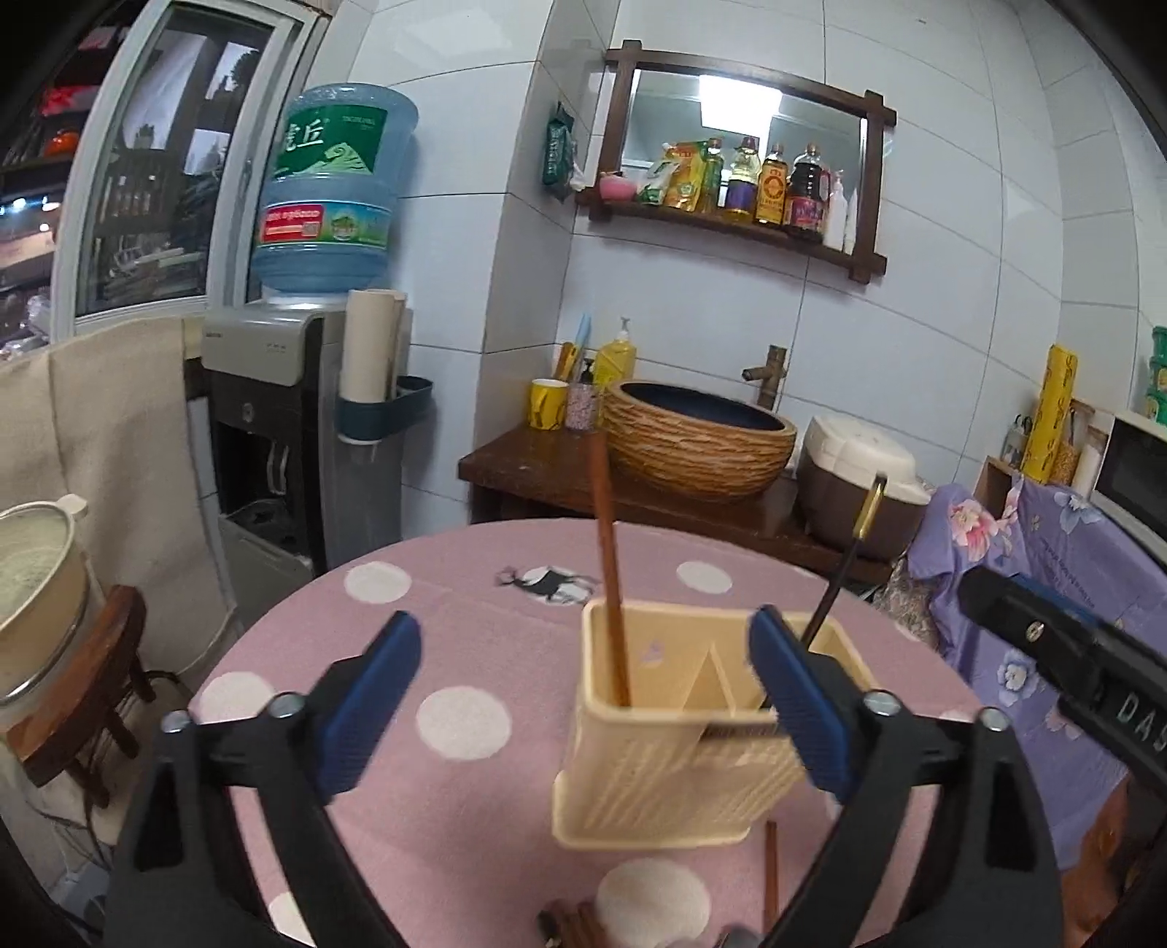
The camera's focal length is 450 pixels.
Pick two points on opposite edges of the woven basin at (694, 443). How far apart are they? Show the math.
Physical size: about 33.6 cm
Opposite edges: (603, 419), (783, 466)
Apparent size = sqrt((783 - 603)^2 + (466 - 419)^2) = 186 px
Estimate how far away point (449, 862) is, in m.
0.186
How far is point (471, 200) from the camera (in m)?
0.665
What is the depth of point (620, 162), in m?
0.908
